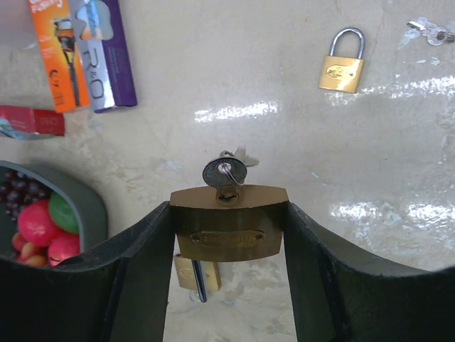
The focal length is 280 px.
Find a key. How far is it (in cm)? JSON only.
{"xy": [225, 173], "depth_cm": 12.7}
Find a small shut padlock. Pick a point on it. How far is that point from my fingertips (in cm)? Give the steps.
Where the fingertips would meet: at (230, 209), depth ≈ 14.9 cm
Small shut padlock: at (342, 68), depth ≈ 26.5 cm
Forward = object depth − fingertip depth = 26.5 − 14.9 = 11.6 cm
Right of the fingertips ≈ 10.5 cm
Down from the fingertips ≈ -12.0 cm
Distance = √(forward² + right² + down²) = √(11.6² + 10.5² + (-12.0)²) = 19.7 cm
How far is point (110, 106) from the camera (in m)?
0.36
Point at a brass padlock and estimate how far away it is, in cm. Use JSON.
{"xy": [227, 239], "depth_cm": 14.1}
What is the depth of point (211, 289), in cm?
39.1
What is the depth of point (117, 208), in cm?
45.8
